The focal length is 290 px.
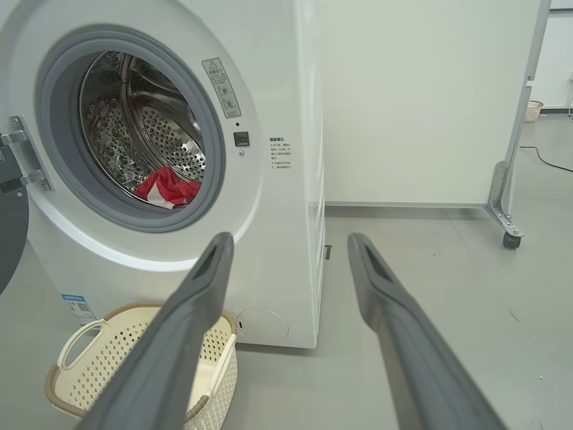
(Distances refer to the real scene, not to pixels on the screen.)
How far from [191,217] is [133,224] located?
0.377 feet

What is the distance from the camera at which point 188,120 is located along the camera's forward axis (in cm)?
70.4

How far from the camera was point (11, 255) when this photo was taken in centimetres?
43.8

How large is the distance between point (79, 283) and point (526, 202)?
1424mm

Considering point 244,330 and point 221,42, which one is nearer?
point 221,42

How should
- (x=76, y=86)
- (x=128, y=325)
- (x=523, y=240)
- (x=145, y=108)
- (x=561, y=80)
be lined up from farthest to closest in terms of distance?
(x=561, y=80)
(x=523, y=240)
(x=145, y=108)
(x=128, y=325)
(x=76, y=86)

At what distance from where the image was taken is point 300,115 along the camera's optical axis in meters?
0.362

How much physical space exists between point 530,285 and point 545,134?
5.192 ft

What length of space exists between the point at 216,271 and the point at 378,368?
0.577 meters

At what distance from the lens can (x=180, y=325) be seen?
66 millimetres

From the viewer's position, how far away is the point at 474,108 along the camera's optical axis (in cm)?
82.1

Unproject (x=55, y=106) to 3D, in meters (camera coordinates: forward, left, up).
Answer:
(0.431, 0.355, 0.168)

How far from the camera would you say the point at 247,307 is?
536 mm

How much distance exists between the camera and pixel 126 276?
54.1cm

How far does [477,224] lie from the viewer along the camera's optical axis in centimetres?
98.8

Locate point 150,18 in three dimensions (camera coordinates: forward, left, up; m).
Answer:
(0.343, 0.165, 0.239)

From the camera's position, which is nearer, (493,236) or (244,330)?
(244,330)

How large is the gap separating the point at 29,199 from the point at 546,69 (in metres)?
3.221

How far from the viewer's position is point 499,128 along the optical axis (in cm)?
83.6

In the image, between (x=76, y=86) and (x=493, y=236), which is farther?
(x=493, y=236)

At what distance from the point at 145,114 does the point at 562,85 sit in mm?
3094

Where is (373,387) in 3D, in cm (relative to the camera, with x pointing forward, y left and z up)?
(52.4, -15.4, -30.6)

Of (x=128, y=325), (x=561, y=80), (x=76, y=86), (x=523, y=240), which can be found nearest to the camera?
(x=76, y=86)
